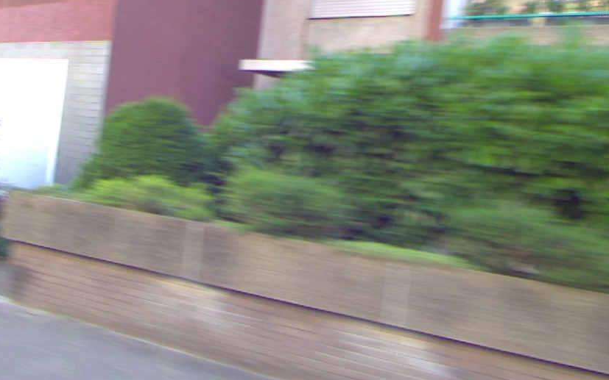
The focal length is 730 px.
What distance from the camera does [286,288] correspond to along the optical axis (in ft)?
16.0

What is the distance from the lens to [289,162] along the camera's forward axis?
5.47 m

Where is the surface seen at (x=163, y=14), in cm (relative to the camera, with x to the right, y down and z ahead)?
(-223, -265, 1119)

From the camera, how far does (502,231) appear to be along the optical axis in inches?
168

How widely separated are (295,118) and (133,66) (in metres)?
6.25

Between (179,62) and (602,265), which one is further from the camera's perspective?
(179,62)

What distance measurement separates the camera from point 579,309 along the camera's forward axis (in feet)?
13.5

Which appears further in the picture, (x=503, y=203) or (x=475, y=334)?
(x=503, y=203)

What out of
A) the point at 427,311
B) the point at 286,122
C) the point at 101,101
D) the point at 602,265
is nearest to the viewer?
the point at 602,265

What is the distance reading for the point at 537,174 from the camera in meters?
4.54

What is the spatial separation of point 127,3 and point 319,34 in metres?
3.47

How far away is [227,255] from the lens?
504 centimetres

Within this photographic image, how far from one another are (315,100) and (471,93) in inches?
43.2

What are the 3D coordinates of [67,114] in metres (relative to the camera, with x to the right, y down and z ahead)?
(-3.70, -1.14, 10.96)

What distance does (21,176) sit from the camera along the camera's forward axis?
1163 centimetres

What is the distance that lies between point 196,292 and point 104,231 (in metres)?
0.92

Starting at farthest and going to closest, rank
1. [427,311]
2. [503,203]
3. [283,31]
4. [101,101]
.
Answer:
[283,31] → [101,101] → [503,203] → [427,311]

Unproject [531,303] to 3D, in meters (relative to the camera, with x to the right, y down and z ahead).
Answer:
(1.24, 0.60, 4.18)

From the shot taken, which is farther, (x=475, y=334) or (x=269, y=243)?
(x=269, y=243)

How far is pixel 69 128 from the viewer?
10.9 m

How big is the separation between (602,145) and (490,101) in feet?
2.25

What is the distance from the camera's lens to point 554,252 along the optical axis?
4.21m

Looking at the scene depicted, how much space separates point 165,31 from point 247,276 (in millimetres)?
7234
